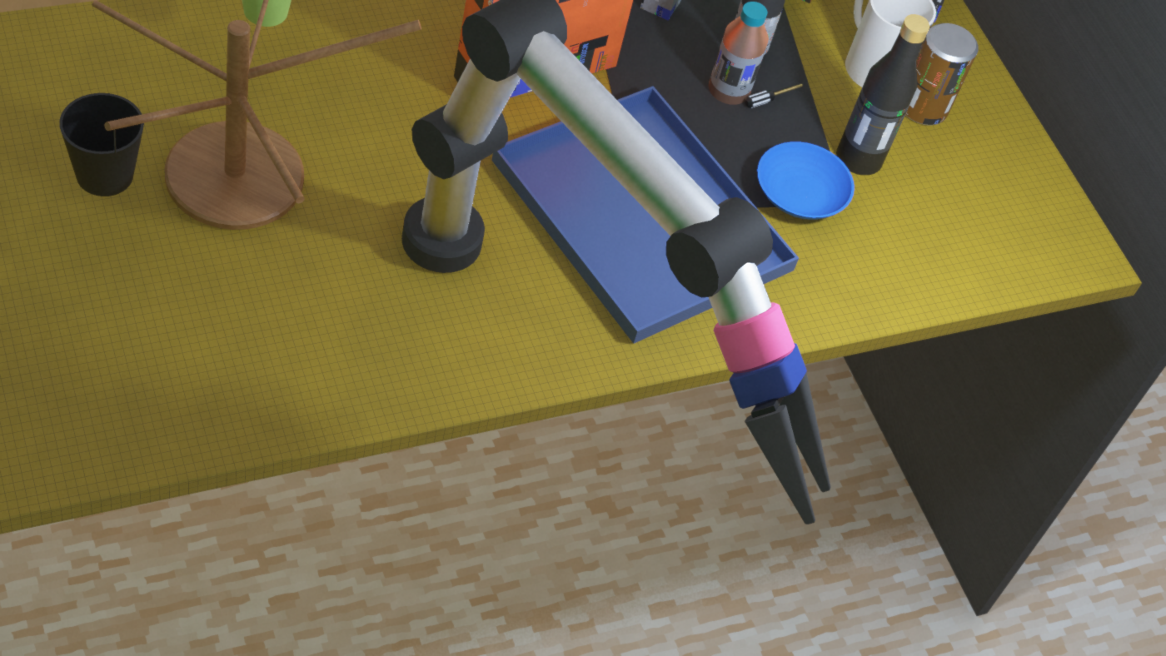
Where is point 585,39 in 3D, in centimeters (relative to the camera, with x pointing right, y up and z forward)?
(0.4, 34.9, 225.9)

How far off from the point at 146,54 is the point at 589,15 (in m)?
0.528

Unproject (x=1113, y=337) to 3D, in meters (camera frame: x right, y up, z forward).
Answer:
(0.720, -0.013, 2.537)

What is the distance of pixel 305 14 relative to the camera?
2.301m

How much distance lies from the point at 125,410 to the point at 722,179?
75.7 centimetres

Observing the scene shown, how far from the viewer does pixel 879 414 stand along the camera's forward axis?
3.209m

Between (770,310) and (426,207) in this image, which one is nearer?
(770,310)

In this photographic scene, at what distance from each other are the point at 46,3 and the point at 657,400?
1.204m

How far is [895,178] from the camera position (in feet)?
7.558

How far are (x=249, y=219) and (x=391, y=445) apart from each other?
31.8cm

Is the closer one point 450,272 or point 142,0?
point 450,272

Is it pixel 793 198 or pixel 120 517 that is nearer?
pixel 793 198

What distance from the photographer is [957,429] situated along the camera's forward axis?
116.97 inches

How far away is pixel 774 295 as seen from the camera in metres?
2.161

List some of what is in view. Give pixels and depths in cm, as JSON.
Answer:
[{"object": "bowl", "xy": [805, 180], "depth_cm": 226.9}, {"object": "can", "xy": [941, 72], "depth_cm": 228.9}]

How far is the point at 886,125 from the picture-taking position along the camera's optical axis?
2.225m

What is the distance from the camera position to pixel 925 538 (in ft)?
10.158

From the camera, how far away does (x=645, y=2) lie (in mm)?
2395
